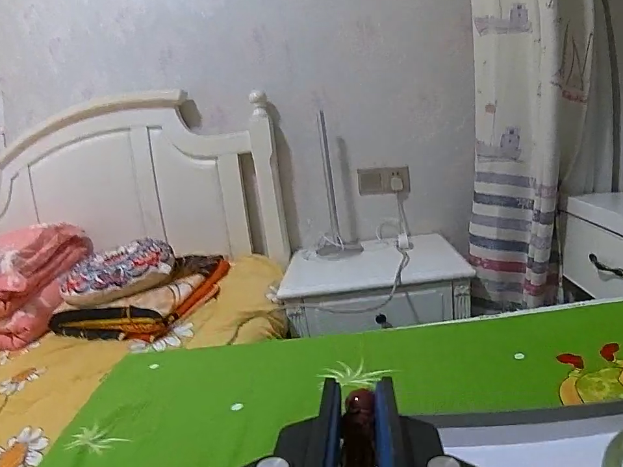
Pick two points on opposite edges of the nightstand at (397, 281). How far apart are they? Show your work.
True size ~ 52.1 cm
Edges: (277, 296), (474, 273)
Apparent size = sqrt((474 - 277)**2 + (296 - 273)**2) = 198 px
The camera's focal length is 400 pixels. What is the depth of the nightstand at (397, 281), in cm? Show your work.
Depth = focal length * true size / apparent size = 400 * 52.1 / 198 = 105.3 cm
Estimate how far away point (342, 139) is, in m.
1.272
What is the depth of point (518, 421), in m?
0.257
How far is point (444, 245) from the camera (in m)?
1.268
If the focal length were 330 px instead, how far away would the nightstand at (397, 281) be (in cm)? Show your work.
Depth = focal length * true size / apparent size = 330 * 52.1 / 198 = 86.8 cm
